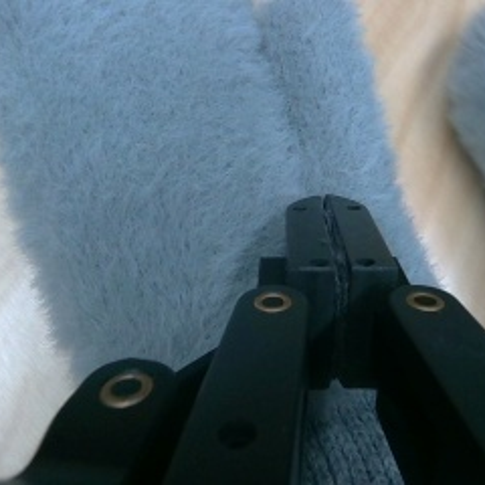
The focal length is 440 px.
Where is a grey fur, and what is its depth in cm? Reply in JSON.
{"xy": [184, 114], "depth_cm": 11.7}
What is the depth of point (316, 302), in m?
0.083
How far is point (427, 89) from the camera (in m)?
0.153
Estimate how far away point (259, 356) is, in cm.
6.2
